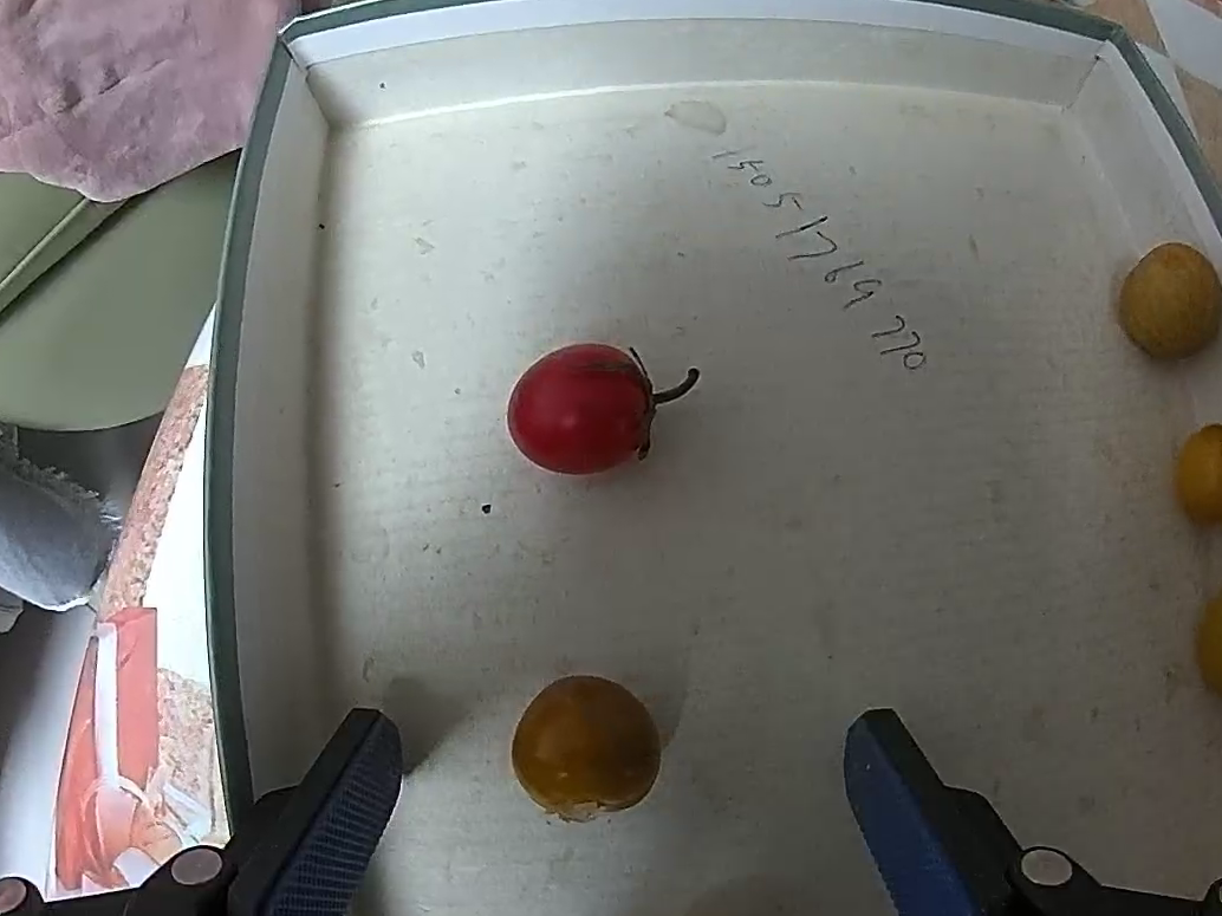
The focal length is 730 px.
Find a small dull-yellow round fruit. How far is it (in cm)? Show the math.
Pixel: (585, 745)
Edges: (534, 803), (639, 698)
Apparent span = sqrt((639 - 534)^2 + (803 - 698)^2) = 148 px
Actual span ≈ 2.2 cm
Depth = focal length * actual span / apparent span = 730 * 2.2 / 148 = 10.9 cm
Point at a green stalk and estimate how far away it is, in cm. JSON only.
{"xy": [677, 390], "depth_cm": 13.2}
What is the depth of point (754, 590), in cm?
12.5
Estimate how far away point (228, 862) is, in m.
0.07
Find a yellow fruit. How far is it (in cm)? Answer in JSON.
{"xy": [1219, 472], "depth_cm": 11.7}
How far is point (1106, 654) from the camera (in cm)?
12.2
